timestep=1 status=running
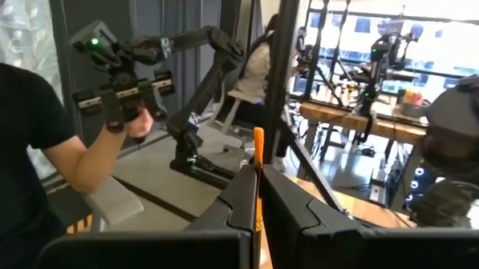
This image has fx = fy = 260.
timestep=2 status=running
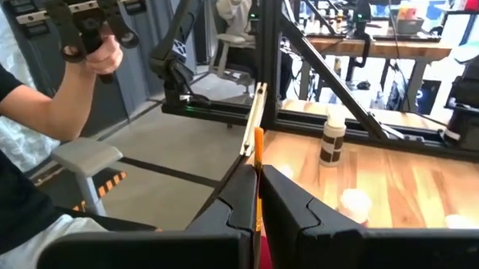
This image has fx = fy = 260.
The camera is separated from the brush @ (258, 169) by one hundred one millimetres.
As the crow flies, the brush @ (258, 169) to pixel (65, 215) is six hundred eleven millimetres.
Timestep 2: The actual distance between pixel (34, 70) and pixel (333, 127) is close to two thousand twenty-eight millimetres.
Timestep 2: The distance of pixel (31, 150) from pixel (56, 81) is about five hundred seven millimetres.
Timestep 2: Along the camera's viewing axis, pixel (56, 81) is one thousand eight hundred three millimetres out.
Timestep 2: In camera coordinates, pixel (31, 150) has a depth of one thousand seven hundred sixty-three millimetres.
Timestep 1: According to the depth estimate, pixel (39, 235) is five hundred seventy-three millimetres from the camera.
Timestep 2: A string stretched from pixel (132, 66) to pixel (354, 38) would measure two thousand twenty-three millimetres.
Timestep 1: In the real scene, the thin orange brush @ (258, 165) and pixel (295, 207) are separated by thirty-eight millimetres, point to point.
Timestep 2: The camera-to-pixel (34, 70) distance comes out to one thousand seven hundred seven millimetres.
